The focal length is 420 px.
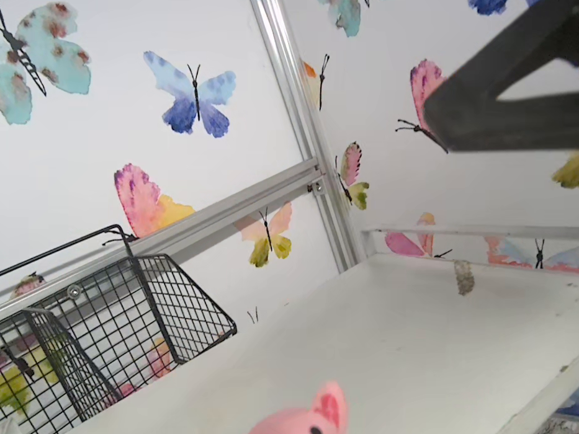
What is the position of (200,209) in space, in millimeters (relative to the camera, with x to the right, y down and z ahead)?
(-115, -6, 540)

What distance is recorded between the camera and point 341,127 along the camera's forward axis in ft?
2.191

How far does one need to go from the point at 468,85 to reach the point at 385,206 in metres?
0.571

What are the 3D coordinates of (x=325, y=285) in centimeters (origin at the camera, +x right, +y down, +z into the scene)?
(2.8, 5.1, 32.4)

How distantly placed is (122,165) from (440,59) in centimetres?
41.1

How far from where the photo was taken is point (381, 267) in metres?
0.323

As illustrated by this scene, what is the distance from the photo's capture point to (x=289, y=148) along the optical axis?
677 mm

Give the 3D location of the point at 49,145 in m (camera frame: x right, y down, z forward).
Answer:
(-0.249, -0.068, 0.443)

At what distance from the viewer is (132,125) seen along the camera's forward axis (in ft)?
1.657

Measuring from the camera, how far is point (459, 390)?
0.554 feet

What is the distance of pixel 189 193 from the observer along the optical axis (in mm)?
547

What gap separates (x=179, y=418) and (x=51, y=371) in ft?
0.867

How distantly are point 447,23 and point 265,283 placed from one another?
399mm

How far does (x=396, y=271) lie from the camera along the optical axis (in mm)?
307

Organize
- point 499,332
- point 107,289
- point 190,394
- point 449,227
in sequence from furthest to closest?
point 449,227 → point 107,289 → point 190,394 → point 499,332

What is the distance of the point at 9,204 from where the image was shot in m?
0.411

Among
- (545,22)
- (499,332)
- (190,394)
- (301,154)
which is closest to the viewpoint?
(545,22)

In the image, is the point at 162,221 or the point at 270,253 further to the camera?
the point at 270,253

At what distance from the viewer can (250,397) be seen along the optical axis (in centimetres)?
21.5

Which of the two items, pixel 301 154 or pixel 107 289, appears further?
pixel 301 154

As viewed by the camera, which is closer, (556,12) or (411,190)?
(556,12)

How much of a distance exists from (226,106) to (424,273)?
40.5 cm

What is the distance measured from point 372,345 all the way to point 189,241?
33.8 centimetres
